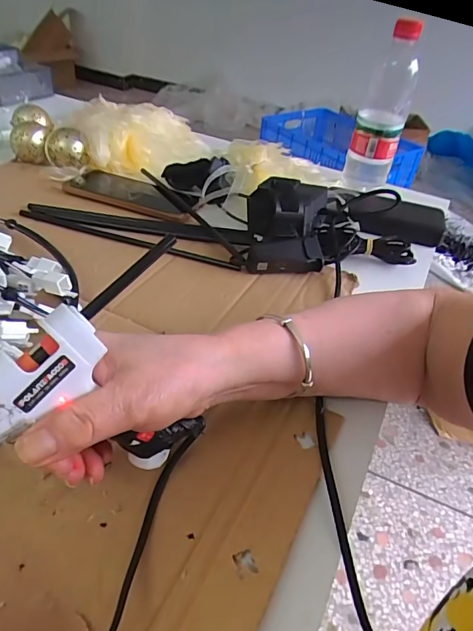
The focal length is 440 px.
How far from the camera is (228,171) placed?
0.585 m

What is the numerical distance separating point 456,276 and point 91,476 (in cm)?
206.4

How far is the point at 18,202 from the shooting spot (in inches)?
20.76

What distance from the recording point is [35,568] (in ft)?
0.759

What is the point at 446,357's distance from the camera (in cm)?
30.5

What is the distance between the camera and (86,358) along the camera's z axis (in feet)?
0.684

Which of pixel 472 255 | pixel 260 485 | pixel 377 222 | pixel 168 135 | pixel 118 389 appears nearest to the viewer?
pixel 118 389

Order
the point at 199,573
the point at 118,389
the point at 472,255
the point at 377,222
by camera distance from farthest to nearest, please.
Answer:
the point at 472,255
the point at 377,222
the point at 199,573
the point at 118,389

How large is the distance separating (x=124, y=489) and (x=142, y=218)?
1.132 ft

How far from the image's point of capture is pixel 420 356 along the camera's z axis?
0.317 metres

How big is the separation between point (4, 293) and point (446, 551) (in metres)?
1.136

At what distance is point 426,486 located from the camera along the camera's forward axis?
1172 millimetres

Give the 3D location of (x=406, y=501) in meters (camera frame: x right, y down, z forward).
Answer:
(0.442, 0.483, 1.133)

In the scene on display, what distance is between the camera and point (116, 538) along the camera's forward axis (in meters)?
0.246

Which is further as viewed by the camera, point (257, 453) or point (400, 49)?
point (400, 49)

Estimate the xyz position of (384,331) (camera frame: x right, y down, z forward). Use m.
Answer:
(0.104, 0.012, 0.308)

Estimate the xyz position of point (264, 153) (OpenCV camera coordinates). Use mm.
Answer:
(41, -233, 629)

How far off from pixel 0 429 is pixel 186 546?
0.123 m

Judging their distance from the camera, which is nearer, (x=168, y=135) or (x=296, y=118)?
(x=168, y=135)

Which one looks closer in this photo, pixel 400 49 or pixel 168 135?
pixel 400 49

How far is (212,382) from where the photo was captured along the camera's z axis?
0.243 metres

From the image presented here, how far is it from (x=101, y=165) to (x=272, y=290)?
0.345 m

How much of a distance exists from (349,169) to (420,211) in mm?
137
